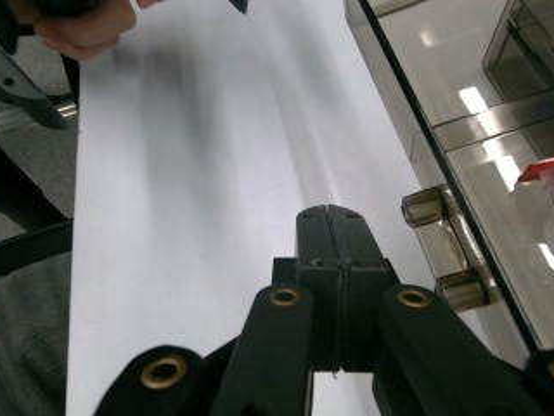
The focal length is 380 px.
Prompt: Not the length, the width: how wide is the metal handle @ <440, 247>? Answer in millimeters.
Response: 13 millimeters.

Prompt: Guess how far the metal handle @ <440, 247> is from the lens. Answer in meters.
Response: 0.102 meters.

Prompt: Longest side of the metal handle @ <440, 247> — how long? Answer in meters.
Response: 0.034 meters.

